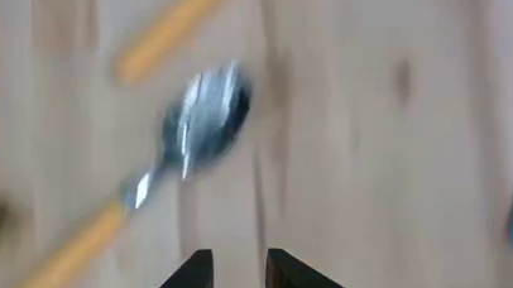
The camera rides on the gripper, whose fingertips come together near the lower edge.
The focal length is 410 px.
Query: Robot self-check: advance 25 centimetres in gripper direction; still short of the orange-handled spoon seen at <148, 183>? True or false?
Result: False.
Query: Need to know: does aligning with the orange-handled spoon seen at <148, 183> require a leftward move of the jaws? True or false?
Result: True.
